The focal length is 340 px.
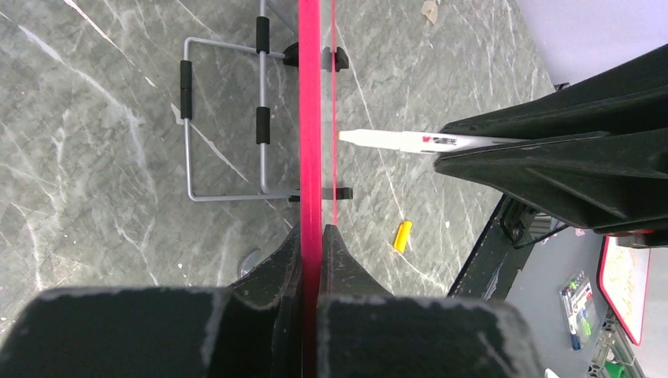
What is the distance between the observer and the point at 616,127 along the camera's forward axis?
0.124m

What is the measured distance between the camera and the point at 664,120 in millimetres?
116

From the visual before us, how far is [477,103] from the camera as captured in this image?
0.553 meters

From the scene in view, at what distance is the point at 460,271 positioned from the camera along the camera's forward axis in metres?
0.523

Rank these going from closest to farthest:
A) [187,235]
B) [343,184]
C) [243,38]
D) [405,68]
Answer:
[187,235], [243,38], [343,184], [405,68]

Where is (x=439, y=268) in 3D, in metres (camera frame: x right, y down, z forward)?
(0.156, 0.114, 0.498)

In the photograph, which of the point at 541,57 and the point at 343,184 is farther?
the point at 541,57

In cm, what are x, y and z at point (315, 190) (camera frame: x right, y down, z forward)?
(-0.5, 0.0, 10.1)

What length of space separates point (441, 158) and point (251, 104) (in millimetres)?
245

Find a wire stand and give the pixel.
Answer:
[224,118]

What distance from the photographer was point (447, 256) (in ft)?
1.664

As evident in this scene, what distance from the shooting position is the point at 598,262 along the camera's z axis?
766 millimetres

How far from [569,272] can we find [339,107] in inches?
25.08

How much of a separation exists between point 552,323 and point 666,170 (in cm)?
70.2

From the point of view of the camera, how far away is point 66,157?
0.872 ft

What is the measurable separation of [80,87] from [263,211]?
0.187 meters

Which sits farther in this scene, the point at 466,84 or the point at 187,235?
the point at 466,84

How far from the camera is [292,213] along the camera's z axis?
371 mm
